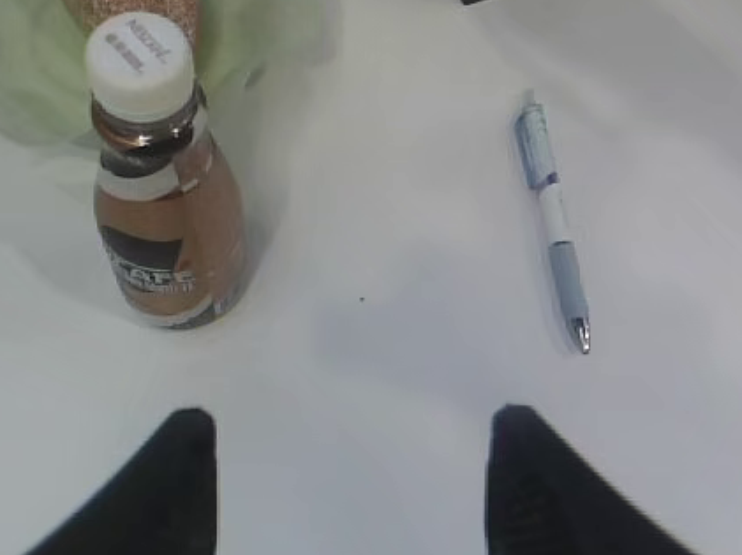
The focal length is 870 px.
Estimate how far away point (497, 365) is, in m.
0.398
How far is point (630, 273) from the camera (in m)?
0.425
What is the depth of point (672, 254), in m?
0.432
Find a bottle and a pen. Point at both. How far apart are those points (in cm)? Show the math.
Bottle: pixel (166, 194), depth ≈ 30.4 cm
Pen: pixel (531, 127), depth ≈ 45.1 cm
Gap across the image ≈ 16.6 cm
Depth gap = 45.1 - 30.4 = 14.7 cm
Total distance = √(gap across the image² + depth gap²) = √(16.6² + 14.7²) = 22.2 cm
